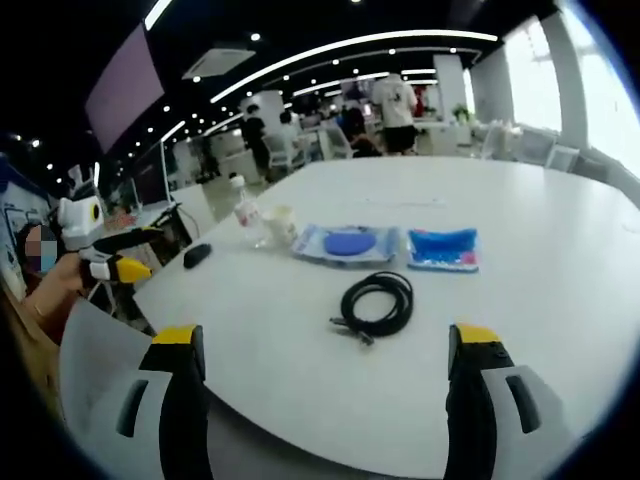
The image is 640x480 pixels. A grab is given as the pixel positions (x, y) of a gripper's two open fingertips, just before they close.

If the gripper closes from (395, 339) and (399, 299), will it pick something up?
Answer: No

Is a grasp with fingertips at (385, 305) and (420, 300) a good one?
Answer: Yes

